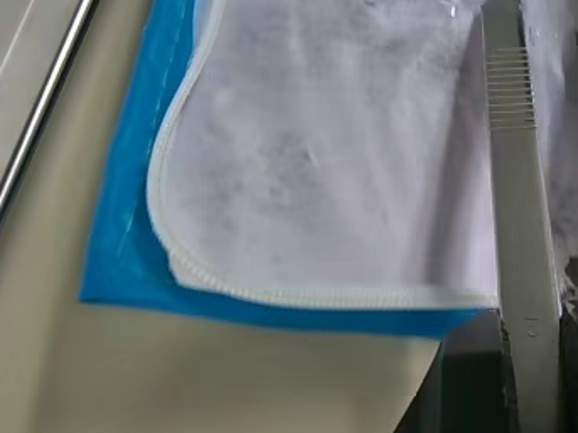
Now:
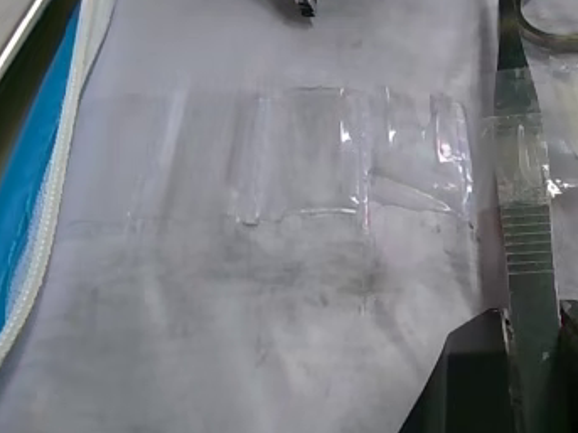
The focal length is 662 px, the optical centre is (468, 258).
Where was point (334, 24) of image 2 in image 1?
out of view
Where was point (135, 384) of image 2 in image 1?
[286, 103]
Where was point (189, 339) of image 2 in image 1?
[325, 80]
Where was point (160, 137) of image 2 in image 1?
out of view
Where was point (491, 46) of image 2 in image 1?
out of view
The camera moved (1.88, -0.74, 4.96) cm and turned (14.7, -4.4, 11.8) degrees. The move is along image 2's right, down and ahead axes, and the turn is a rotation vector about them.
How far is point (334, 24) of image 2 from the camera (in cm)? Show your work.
Same point in image 1: out of view, so can't triangulate
Estimated depth ≈ 14.6 cm
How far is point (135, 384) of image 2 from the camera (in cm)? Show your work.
Same point in image 1: (286, 103)
Lens distortion: small
Without the rotation = (286, 103) rotated by (-14.7, 4.4, -11.8) degrees = (333, 309)
Shift in x = 333 - 135 = 198 px
Pixels from centre = 333 - 468 = -135 px
Depth = (focal length × move right - pixels from centre × move ahead) / shift = (662 × 1.88 - (-135) × 4.96) / 198 = (1244.56 - (-669.6)) / 198 = 1914.16 / 198 = 9.7 cm
